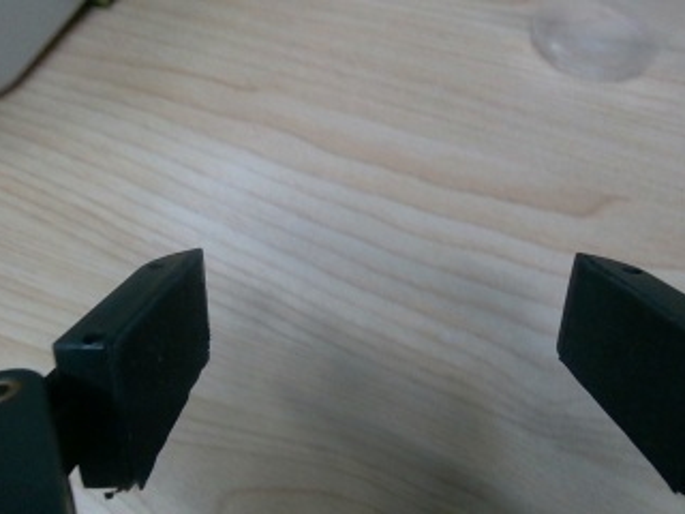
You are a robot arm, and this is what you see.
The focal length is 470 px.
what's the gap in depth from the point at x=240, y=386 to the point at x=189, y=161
37 millimeters
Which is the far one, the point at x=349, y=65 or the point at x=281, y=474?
the point at x=349, y=65
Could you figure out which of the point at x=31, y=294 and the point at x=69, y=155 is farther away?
the point at x=69, y=155
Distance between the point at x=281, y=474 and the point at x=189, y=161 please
107 millimeters
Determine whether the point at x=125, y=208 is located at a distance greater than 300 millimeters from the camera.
no
